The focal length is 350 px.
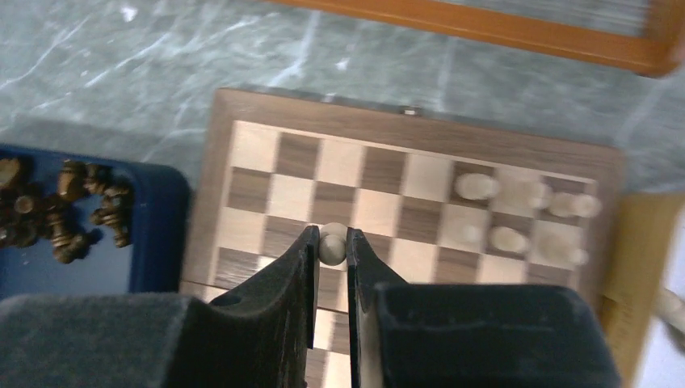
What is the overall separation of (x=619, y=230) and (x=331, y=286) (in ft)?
0.67

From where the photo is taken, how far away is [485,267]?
0.24 meters

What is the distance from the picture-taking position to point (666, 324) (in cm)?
25.3

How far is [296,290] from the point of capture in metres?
0.08

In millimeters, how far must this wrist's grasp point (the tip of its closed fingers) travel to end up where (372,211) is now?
100

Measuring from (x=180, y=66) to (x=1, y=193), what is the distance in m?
0.16

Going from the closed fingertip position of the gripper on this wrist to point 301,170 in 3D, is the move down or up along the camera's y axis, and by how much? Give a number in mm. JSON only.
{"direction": "up", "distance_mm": 34}

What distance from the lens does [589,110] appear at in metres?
0.26

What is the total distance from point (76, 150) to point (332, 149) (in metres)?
0.22

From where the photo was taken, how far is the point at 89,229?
286 millimetres

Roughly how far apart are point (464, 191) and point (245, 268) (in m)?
0.16

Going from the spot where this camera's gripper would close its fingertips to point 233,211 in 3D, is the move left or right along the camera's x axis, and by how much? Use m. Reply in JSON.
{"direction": "left", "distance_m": 0.078}

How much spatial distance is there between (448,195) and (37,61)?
351 mm

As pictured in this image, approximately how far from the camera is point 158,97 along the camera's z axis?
283 millimetres

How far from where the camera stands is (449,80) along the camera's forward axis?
0.872 ft

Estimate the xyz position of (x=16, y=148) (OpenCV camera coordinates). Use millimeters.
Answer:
(-219, -29, 228)

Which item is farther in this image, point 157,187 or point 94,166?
point 94,166

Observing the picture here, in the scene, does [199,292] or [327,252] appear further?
[199,292]

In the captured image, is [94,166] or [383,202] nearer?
[383,202]

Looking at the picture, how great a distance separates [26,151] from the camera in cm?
22.7

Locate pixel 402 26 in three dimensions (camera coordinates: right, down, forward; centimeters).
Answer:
(3.8, -11.8, 24.8)

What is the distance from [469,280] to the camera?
242 millimetres

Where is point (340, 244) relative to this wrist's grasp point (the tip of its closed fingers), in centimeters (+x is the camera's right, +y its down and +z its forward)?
(0.2, 0.2, -0.9)

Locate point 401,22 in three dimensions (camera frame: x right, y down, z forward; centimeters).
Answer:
(3.7, -11.9, 24.5)

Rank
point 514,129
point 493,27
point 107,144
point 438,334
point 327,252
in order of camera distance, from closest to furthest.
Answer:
point 438,334
point 327,252
point 493,27
point 514,129
point 107,144

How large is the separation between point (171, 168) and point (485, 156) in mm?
236

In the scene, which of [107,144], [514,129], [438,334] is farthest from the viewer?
[107,144]
